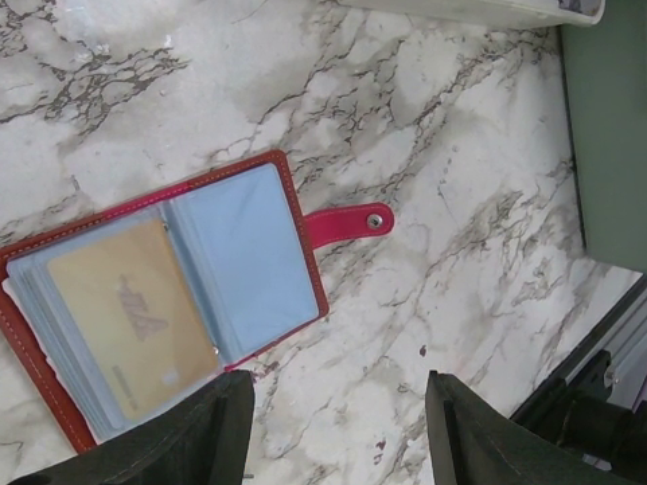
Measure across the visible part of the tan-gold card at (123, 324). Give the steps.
Real span ≈ 5.2 cm
Edges: (86, 344), (188, 292)
Span in pixels = √((188 - 86)² + (344 - 292)²) = 114 px
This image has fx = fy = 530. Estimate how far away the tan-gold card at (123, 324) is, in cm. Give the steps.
Distance from the camera = focal length · real span / span in pixels = 530 · 5.2 / 114 = 24.2 cm
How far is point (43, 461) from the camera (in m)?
0.24
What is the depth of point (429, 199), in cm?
38.4
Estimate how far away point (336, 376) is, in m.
0.36
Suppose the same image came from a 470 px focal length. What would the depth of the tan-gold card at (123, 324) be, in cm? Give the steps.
Distance from the camera = focal length · real span / span in pixels = 470 · 5.2 / 114 = 21.4 cm
